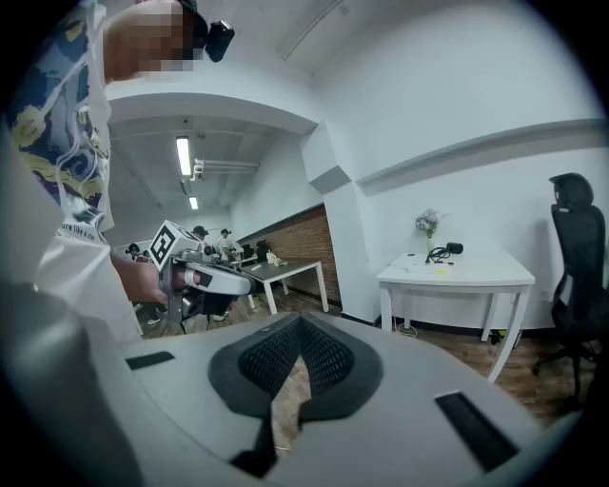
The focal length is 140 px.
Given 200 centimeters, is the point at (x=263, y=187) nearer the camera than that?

no

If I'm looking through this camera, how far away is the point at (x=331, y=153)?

123 centimeters

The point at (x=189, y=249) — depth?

22 centimeters

